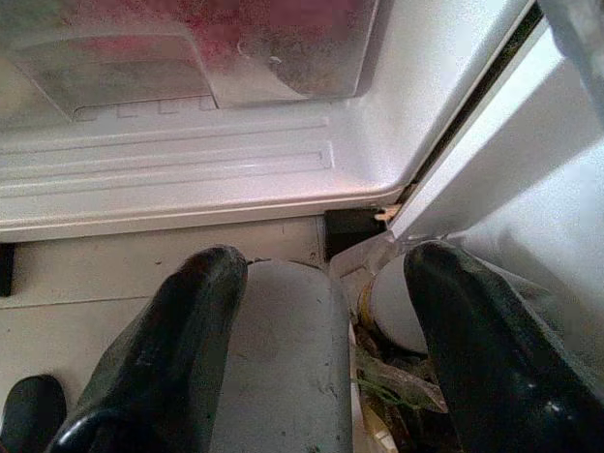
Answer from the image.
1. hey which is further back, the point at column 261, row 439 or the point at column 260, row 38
point at column 260, row 38
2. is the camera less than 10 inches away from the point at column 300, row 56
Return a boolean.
False
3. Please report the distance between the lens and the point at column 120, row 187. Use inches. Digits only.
17.4
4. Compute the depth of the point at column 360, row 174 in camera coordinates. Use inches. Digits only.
17.3
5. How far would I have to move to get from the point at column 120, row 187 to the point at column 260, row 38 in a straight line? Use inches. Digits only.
8.9
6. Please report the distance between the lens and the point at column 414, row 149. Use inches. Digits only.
14.6
